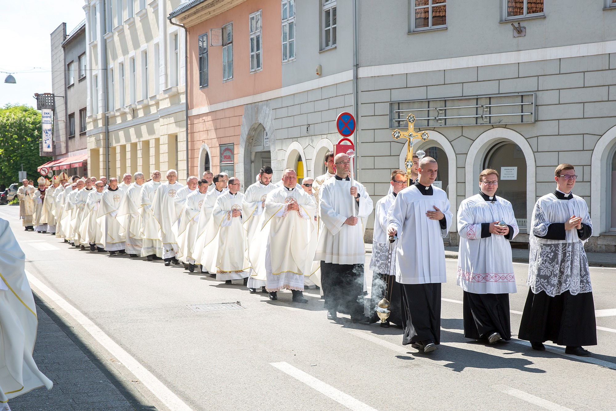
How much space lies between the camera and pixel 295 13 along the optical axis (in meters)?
20.3

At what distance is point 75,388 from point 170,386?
2.35 feet

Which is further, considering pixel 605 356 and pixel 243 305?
pixel 243 305

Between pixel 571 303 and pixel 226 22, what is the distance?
20.5 meters

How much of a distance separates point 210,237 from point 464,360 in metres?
6.82

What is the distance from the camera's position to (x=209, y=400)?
195 inches

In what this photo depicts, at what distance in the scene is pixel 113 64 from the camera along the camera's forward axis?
3619 centimetres

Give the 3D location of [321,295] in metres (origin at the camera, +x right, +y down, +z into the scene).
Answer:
(0.20, 1.33, 9.79)

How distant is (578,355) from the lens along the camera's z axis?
6211mm

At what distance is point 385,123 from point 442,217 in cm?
1092

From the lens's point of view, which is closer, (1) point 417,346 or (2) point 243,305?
(1) point 417,346

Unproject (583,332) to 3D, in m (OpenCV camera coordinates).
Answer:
(2.57, 1.18, 6.18)

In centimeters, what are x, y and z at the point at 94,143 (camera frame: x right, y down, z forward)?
(-1274, -368, 3950)

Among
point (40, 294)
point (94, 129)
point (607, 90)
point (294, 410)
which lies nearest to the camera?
point (294, 410)

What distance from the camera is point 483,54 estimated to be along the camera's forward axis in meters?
15.8

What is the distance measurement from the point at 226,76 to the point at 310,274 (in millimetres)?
16284

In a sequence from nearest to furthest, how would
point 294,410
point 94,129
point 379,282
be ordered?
point 294,410 < point 379,282 < point 94,129

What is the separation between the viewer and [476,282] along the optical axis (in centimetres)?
672

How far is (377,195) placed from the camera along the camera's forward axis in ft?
57.5

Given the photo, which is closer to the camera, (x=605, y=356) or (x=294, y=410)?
(x=294, y=410)

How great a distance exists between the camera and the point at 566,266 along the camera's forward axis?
20.7 feet

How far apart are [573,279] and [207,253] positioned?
7.13 meters

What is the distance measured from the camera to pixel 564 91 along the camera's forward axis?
587 inches
